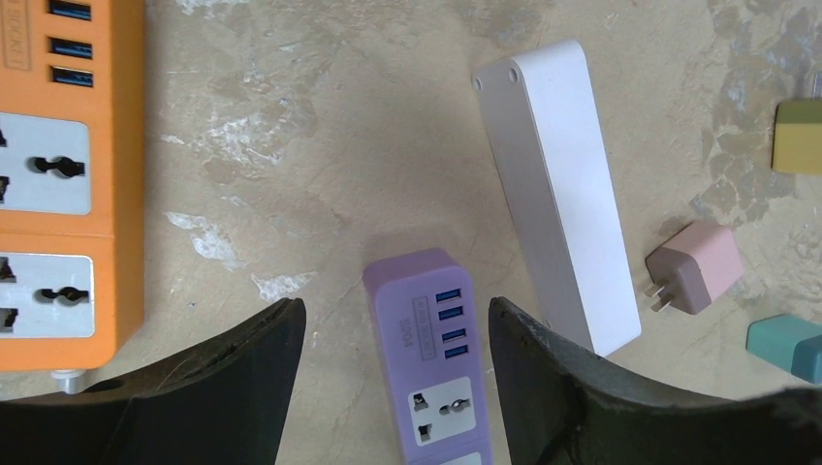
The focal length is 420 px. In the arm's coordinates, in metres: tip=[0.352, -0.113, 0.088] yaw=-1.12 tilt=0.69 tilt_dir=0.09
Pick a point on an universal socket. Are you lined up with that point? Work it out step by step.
Universal socket: pixel (44, 150)
Where the gripper would land if lowered straight down: (362, 258)
Error right in the picture: about -0.116 m
Error up in the picture: about 0.054 m
Picture right, in the arm's axes = (cos(yaw), sin(yaw)) = (cos(-1.12), sin(-1.12)) = (0.436, -0.900)
Picture up, in the arm's axes = (-sin(yaw), cos(yaw)) = (0.900, 0.436)
Move = error right * picture right + error up * picture up = -0.116 * (0.436, -0.900) + 0.054 * (0.900, 0.436) = (-0.002, 0.128) m
Goal = tip + move = (0.352, -0.113) + (-0.002, 0.128) = (0.350, 0.015) m
Length of the move = sqrt((-0.002)^2 + 0.128^2) = 0.128 m
Lined up (within 0.02 m)? 0.128 >= 0.02, so no
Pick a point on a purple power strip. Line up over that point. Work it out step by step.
Purple power strip: pixel (418, 283)
Where the gripper would land if lowered straight down: (362, 258)
Error right in the picture: about 0.022 m
Error up in the picture: about -0.006 m
Picture right, in the arm's axes = (cos(yaw), sin(yaw)) = (cos(-1.12), sin(-1.12)) = (0.436, -0.900)
Picture up, in the arm's axes = (-sin(yaw), cos(yaw)) = (0.900, 0.436)
Move = error right * picture right + error up * picture up = 0.022 * (0.436, -0.900) + (-0.006) * (0.900, 0.436) = (0.004, -0.022) m
Goal = tip + move = (0.352, -0.113) + (0.004, -0.022) = (0.356, -0.135) m
Length of the move = sqrt(0.004^2 + (-0.022)^2) = 0.022 m
Lined up already (within 0.02 m)? 0.022 >= 0.02, so no
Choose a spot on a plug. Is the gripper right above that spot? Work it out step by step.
Plug: pixel (694, 263)
Where the gripper would land if lowered straight down: (362, 258)
Error right in the picture: about 0.193 m
Error up in the picture: about -0.009 m
Picture right, in the arm's axes = (cos(yaw), sin(yaw)) = (cos(-1.12), sin(-1.12)) = (0.436, -0.900)
Picture up, in the arm's axes = (-sin(yaw), cos(yaw)) = (0.900, 0.436)
Move = error right * picture right + error up * picture up = 0.193 * (0.436, -0.900) + (-0.009) * (0.900, 0.436) = (0.076, -0.178) m
Goal = tip + move = (0.352, -0.113) + (0.076, -0.178) = (0.428, -0.291) m
Length of the move = sqrt(0.076^2 + (-0.178)^2) = 0.194 m
Lined up (within 0.02 m)? 0.194 >= 0.02, so no
